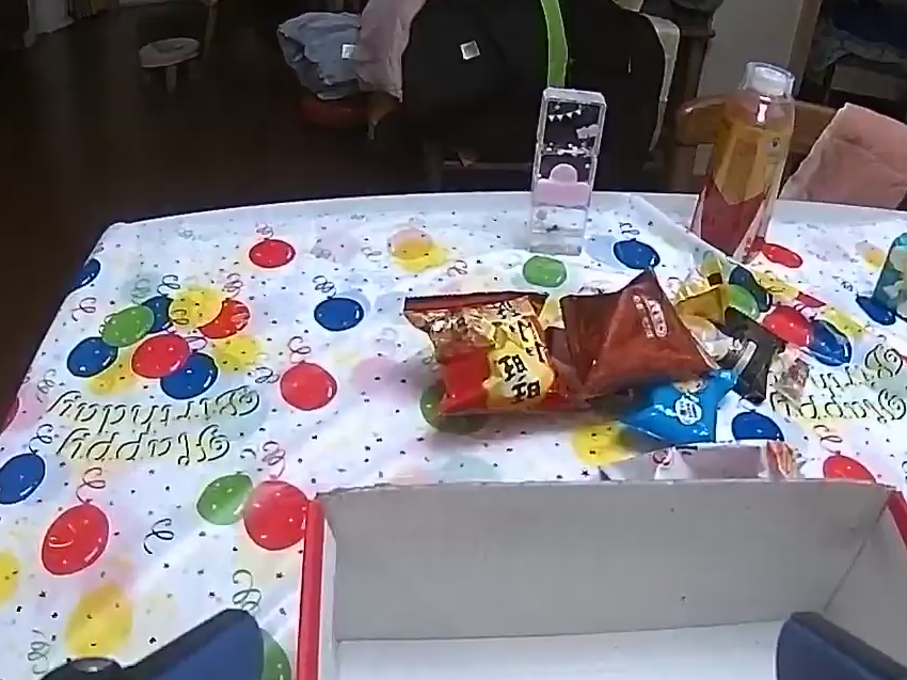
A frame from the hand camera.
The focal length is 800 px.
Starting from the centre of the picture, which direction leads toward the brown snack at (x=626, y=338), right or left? right
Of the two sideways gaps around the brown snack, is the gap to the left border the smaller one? no
